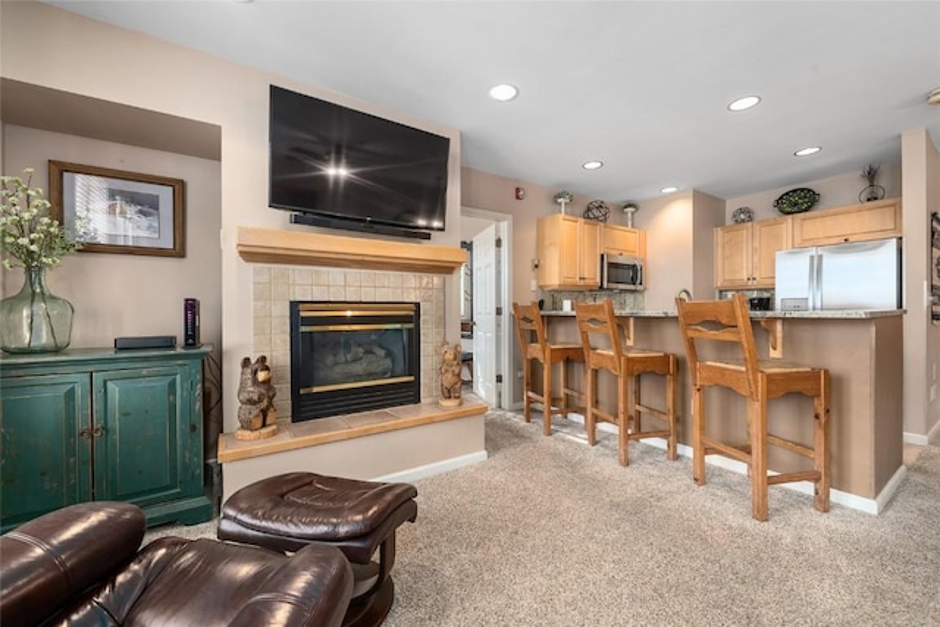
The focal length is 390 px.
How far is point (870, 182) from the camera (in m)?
3.830
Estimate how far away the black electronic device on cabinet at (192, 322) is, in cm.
213.3
